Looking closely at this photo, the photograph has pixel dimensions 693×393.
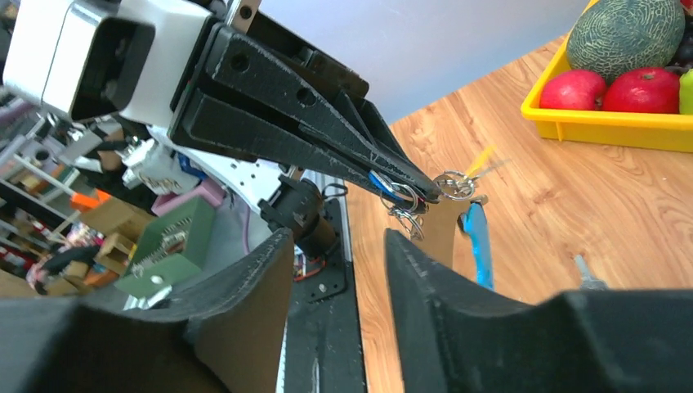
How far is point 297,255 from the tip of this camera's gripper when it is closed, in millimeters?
499

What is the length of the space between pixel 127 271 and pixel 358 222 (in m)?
0.546

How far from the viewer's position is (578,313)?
3.3 cm

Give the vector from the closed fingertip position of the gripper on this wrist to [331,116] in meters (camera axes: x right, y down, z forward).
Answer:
(0.000, -0.055, 0.017)

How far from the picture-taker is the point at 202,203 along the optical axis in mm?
842

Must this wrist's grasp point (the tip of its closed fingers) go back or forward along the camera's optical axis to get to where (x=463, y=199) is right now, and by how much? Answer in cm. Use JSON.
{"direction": "forward", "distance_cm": 3.4}

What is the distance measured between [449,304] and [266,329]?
2.02 inches

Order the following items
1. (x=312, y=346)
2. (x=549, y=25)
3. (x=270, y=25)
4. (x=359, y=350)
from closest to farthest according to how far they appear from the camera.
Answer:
(x=270, y=25)
(x=359, y=350)
(x=312, y=346)
(x=549, y=25)

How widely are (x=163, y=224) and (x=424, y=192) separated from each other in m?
0.894

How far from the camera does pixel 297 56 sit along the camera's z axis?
0.632ft

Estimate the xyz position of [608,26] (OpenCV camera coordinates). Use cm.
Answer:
(33.1, -20.9, 43.2)

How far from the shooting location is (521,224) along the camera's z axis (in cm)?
44.4

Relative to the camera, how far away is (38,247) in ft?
10.684

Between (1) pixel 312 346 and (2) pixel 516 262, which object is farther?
(1) pixel 312 346

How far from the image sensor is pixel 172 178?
815 millimetres

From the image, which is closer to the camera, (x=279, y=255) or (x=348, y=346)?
(x=279, y=255)

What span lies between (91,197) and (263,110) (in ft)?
10.999

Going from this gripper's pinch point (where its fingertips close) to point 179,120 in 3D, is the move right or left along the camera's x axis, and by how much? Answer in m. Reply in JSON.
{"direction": "left", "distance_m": 0.069}

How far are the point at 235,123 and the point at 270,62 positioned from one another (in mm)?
32

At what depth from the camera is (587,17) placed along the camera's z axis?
1.509 ft

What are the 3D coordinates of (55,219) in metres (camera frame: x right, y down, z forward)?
(-2.735, 0.240, 3.296)

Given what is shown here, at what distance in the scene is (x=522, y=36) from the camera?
26.57 inches

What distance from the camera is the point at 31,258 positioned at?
321.1 centimetres

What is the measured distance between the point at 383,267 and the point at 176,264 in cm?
45.2

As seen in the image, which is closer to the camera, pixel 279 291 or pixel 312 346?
pixel 279 291

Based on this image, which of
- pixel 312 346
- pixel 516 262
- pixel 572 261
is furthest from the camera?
pixel 312 346

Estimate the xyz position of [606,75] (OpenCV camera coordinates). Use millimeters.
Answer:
(345, -155, 454)
